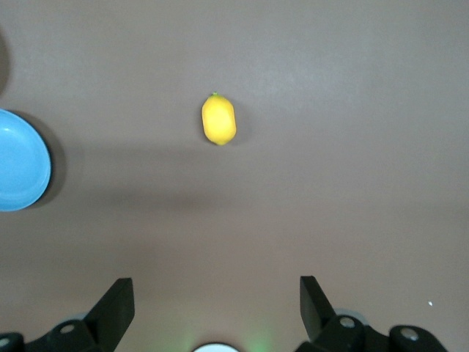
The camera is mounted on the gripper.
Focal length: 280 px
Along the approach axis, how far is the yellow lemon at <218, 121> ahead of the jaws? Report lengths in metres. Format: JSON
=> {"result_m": 0.326}
